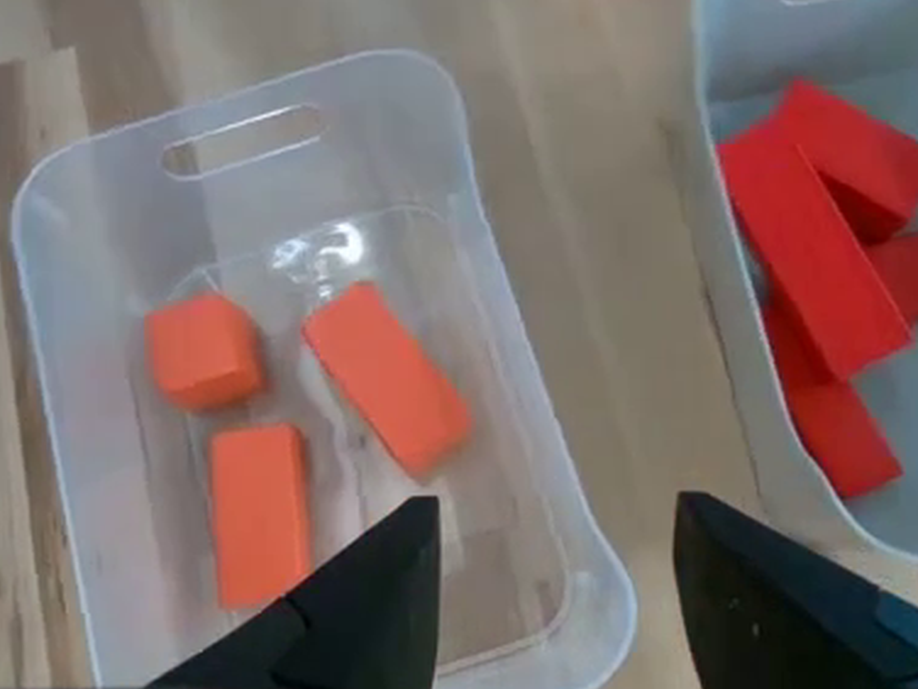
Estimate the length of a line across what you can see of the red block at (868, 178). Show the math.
True size ≈ 5.3 cm
Endpoints: (787, 134), (917, 206)
Size in pixels = √((917 − 787)² + (206 − 134)²) = 149 px
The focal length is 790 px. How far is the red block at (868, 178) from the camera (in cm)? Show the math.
Depth = focal length × true size / size in pixels = 790 × 5.3 / 149 = 28.1 cm
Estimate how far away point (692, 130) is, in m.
0.29
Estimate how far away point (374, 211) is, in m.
0.32
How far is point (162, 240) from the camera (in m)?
0.30
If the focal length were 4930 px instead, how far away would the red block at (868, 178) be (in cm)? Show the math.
Depth = focal length × true size / size in pixels = 4930 × 5.3 / 149 = 175.4 cm
